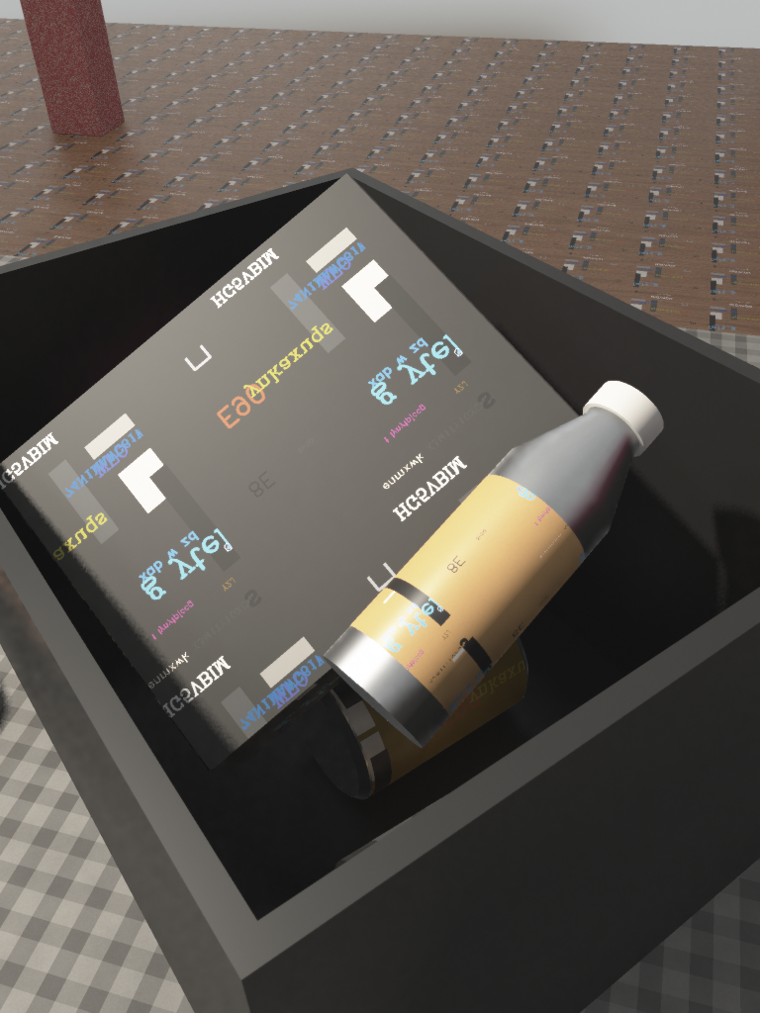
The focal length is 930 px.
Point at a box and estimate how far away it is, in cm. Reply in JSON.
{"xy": [275, 465], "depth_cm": 41.0}
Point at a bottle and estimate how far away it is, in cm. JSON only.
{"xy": [494, 565], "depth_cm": 33.4}
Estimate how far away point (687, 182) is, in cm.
286.8
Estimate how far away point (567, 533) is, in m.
0.342
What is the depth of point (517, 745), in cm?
50.9
